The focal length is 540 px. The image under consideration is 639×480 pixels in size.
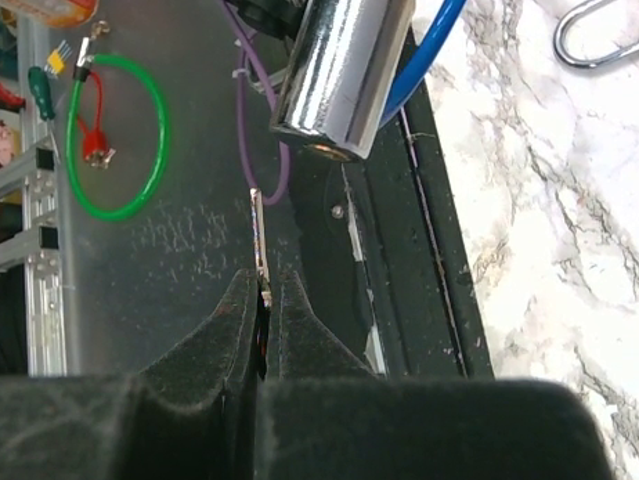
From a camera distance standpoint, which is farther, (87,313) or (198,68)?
(87,313)

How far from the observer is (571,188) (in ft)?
1.323

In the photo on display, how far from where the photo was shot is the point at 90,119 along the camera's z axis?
0.705 m

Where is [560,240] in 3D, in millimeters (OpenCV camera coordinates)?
(176, 0, 405)

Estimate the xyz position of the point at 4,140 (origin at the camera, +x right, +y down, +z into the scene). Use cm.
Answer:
(-107.2, -33.8, 177.2)

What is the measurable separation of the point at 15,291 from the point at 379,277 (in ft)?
2.199

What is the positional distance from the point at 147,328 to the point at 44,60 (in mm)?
463

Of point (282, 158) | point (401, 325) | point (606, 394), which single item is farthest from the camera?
point (282, 158)

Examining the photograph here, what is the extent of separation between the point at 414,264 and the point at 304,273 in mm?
107

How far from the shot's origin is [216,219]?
0.580 metres

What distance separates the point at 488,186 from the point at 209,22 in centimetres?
37.7

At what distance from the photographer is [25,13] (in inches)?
27.21

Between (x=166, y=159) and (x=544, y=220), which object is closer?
(x=544, y=220)

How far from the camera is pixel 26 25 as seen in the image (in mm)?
826

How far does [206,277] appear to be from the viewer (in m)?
0.581

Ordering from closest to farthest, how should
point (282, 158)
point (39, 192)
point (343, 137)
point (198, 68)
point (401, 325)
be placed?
point (343, 137) → point (401, 325) → point (282, 158) → point (198, 68) → point (39, 192)

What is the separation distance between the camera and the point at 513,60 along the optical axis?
1.416ft

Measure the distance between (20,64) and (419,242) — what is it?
2.419ft

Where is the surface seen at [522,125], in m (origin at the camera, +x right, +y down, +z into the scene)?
(0.158, -0.090, 0.425)

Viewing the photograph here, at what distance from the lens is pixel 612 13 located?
15.62 inches

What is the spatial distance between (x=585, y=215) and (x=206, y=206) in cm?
36.9

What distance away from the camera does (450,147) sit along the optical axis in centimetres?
45.3
